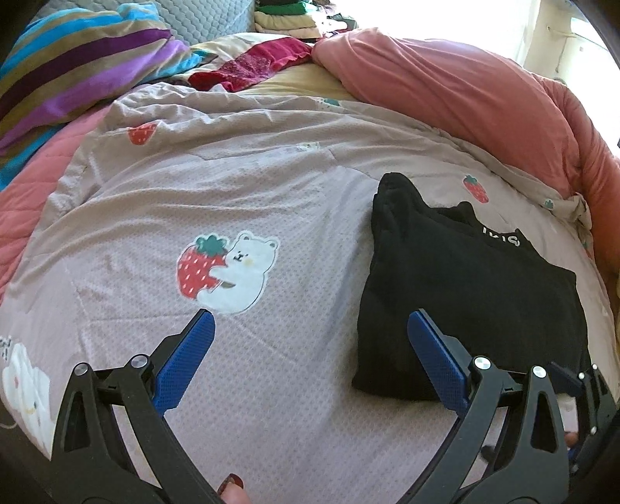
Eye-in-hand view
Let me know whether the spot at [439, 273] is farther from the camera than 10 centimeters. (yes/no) Yes.
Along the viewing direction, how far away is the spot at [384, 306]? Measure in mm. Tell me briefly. The spot at [384, 306] lies at roughly 167 millimeters from the camera.
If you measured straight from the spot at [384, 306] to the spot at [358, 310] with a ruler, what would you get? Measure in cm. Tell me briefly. The Euclidean distance from the spot at [384, 306] to the spot at [358, 310] measures 2.8 centimeters.
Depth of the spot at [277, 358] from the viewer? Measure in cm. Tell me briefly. The spot at [277, 358] sits 15.7 centimeters from the camera.
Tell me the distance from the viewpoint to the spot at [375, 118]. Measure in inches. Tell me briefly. From the lens, the spot at [375, 118] is about 16.2 inches away.
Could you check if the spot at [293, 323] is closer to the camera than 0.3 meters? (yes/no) Yes.
